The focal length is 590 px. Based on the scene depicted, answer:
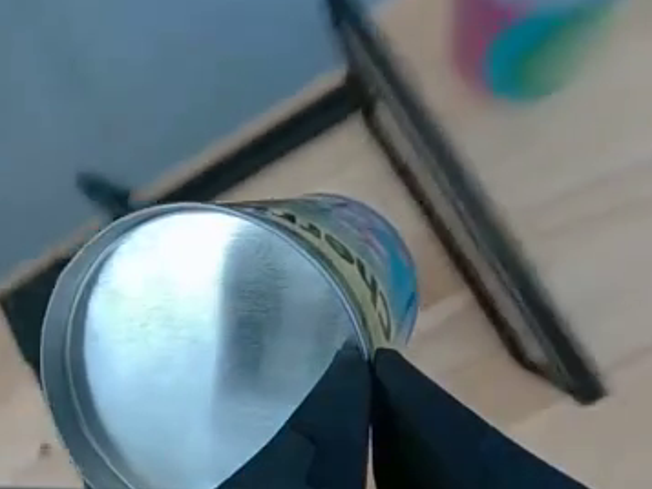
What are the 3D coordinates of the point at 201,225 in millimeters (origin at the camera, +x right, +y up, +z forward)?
(-25, 4, 117)

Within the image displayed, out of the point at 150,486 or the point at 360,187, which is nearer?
the point at 150,486

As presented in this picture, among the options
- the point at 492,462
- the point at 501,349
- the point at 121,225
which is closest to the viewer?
the point at 492,462

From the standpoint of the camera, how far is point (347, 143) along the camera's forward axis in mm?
425

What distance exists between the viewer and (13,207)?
1.434 meters

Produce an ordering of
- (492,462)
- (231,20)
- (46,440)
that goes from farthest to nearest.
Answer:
(231,20) > (46,440) > (492,462)

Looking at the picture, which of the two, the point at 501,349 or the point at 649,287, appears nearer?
the point at 649,287

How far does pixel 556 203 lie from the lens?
0.842 feet

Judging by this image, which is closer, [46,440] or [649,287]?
[649,287]

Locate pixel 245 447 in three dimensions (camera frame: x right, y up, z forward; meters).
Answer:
(-0.016, -0.041, 0.118)

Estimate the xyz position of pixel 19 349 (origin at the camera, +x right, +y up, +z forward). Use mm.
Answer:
(-228, -78, 428)

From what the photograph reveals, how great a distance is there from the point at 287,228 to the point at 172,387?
4.2cm

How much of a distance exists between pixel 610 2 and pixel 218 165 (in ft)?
0.961

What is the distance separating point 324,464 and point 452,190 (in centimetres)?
19.5

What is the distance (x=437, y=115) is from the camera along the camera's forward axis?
0.880 feet

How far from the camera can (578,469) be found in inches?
14.96

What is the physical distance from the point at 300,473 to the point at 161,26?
1509 millimetres

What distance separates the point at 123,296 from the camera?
12.0 cm

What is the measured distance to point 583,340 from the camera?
24.9 centimetres

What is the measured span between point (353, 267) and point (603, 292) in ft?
0.565

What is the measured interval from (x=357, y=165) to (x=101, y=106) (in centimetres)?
117.7

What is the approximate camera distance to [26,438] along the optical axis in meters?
0.429

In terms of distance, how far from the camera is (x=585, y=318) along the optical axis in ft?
0.819
